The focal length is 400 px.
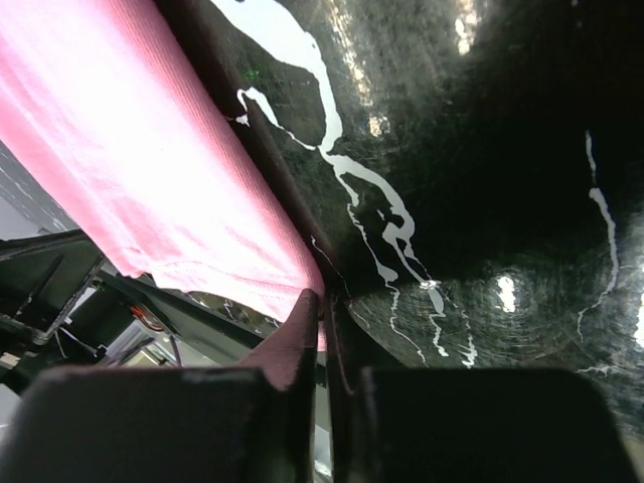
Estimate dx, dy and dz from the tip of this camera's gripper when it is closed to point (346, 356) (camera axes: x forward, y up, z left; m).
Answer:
(-0.066, -0.004, -0.006)

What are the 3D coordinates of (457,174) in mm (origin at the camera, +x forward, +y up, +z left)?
(77, 14, -26)

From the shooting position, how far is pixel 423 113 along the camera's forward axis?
71mm

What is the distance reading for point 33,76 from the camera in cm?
14.6

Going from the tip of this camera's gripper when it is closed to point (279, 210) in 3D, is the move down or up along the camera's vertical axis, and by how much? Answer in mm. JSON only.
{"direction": "up", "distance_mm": 30}

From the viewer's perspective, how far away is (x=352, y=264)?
12.5 cm

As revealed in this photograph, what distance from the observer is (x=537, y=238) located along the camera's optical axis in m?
0.077

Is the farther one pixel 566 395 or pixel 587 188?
pixel 587 188

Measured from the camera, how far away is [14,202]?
554 millimetres

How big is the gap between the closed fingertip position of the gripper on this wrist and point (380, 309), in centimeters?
2.4

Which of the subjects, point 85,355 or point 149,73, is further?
point 85,355

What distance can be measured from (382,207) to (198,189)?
0.071 metres

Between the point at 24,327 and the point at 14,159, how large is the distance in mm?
162

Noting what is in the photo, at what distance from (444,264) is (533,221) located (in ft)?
0.092

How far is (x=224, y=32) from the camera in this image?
3.36 inches

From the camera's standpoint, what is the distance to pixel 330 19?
0.069m

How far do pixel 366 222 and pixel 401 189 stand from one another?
0.019 metres

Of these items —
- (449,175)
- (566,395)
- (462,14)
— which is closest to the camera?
(566,395)

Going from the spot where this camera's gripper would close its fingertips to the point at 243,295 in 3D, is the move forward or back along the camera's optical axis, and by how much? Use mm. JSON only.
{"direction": "forward", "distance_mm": 42}

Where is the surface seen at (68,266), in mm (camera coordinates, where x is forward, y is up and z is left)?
(262, -14, 173)

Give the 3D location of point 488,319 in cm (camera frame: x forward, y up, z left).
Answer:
(10.5, -2.0, -4.3)

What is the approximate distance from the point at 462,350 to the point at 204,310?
0.259 metres

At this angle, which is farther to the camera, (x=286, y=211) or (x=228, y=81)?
(x=286, y=211)

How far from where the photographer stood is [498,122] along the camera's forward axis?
0.064 meters

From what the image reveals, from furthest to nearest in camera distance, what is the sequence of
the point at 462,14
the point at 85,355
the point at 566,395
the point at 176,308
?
the point at 85,355 > the point at 176,308 > the point at 462,14 > the point at 566,395

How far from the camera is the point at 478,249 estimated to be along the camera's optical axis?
88 millimetres

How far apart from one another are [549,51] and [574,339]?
0.220ft
